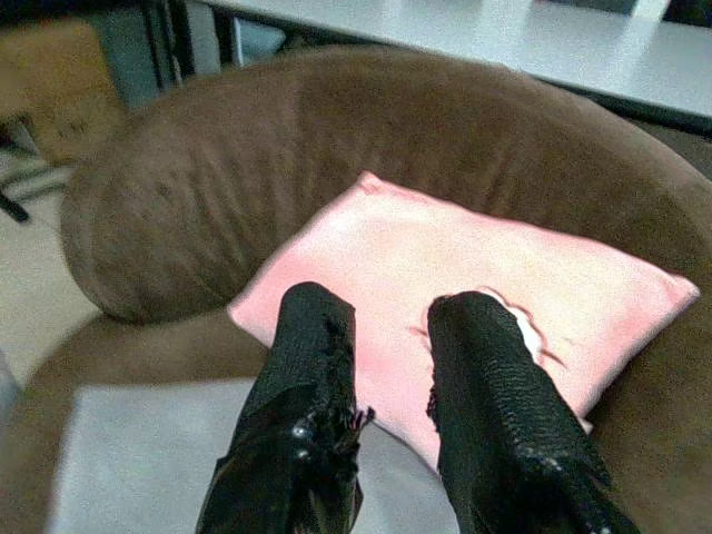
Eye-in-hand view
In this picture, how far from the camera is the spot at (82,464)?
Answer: 36 centimetres
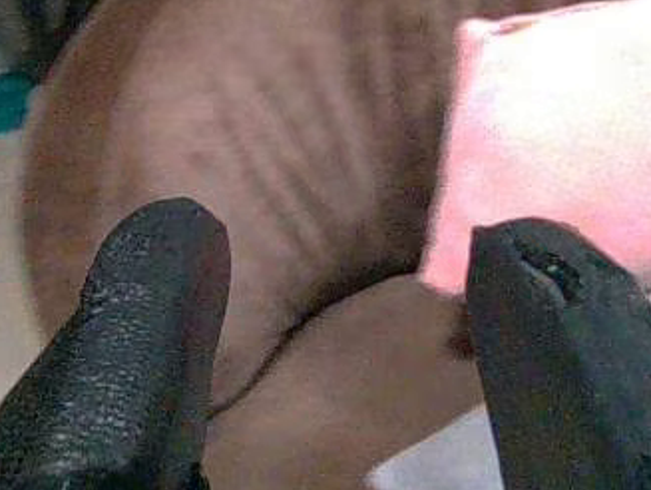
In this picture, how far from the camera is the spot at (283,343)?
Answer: 73 centimetres
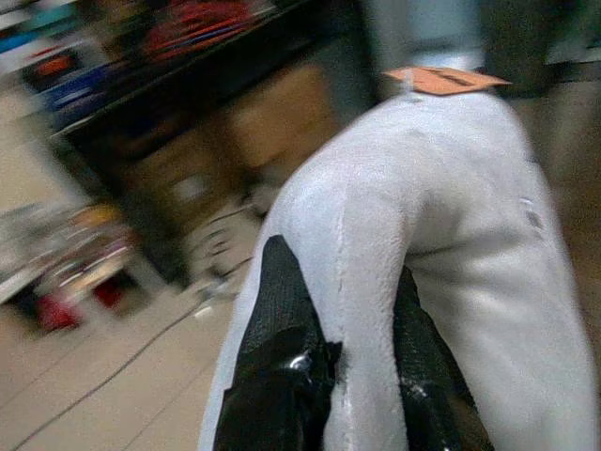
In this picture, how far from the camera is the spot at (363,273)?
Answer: 6 centimetres
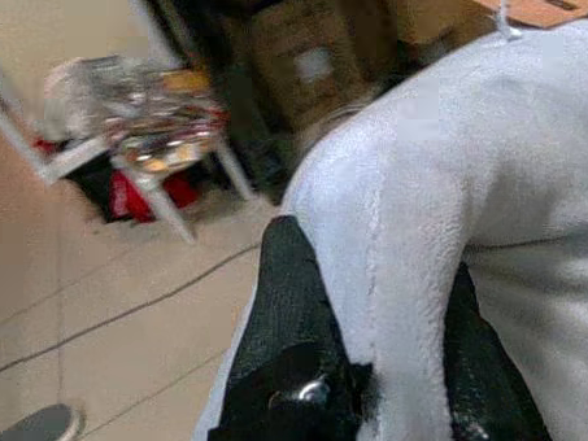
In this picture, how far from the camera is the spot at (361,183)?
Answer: 7 centimetres
